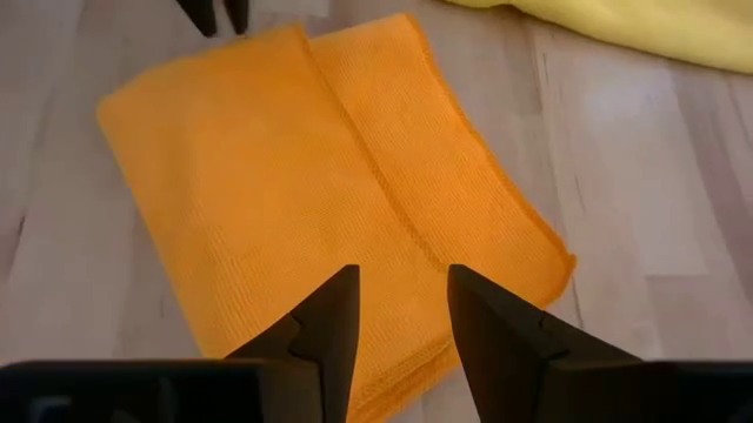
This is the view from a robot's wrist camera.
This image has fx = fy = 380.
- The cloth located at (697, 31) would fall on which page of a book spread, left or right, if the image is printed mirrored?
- Left
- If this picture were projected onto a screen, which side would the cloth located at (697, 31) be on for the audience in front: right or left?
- Right
